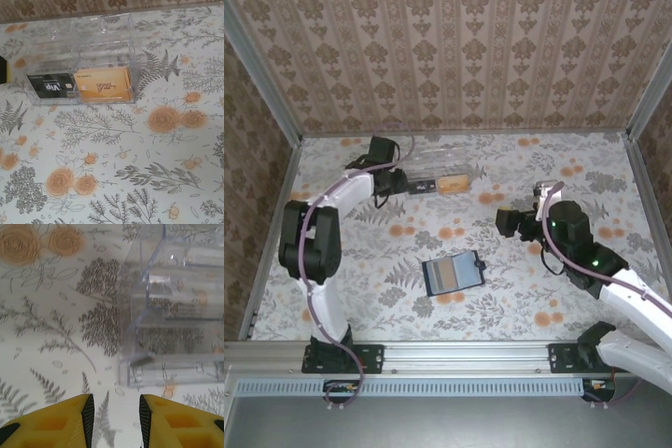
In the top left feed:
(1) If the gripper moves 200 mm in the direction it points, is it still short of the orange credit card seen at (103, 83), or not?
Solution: yes
